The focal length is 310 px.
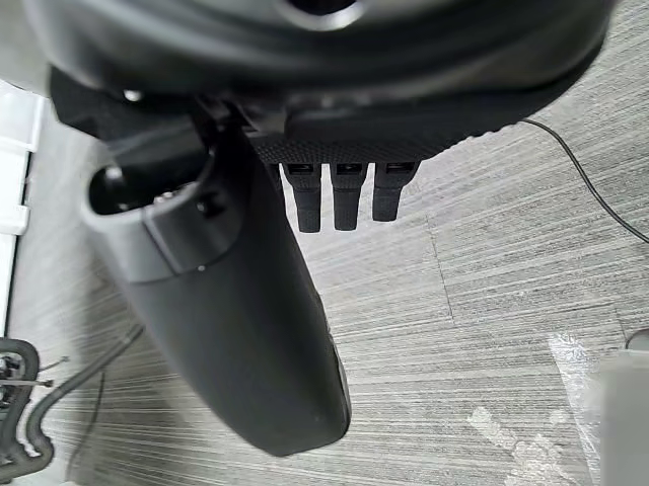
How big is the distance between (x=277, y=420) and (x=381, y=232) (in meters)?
0.64

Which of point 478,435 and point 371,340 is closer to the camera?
point 478,435

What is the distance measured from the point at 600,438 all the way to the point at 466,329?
0.23m

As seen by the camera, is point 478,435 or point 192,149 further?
point 478,435

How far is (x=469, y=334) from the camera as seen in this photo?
0.56 metres

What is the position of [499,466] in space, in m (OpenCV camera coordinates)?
(0.283, 0.367, 0.511)

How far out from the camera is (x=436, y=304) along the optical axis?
0.60 meters

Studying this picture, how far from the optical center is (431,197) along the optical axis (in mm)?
633

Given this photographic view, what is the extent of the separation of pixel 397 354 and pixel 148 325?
64.3cm

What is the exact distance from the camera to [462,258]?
583 millimetres

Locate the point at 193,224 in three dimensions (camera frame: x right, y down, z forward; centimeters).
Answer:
(-1.9, -0.3, 4.2)

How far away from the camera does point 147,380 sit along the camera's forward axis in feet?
3.78

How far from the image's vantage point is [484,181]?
57.7 cm

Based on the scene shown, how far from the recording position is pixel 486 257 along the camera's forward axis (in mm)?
559

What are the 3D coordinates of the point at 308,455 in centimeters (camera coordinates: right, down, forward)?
(-5.1, 49.3, 72.9)

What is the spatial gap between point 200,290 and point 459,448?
66.4 cm

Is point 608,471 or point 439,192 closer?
point 608,471

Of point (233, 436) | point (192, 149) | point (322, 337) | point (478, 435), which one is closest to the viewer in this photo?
point (192, 149)

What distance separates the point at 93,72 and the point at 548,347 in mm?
619

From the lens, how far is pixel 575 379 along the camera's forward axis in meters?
0.47

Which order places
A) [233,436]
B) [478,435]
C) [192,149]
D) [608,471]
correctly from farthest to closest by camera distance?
[233,436]
[478,435]
[608,471]
[192,149]

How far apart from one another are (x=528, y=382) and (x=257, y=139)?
1.992 feet

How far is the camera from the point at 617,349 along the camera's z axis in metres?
0.44
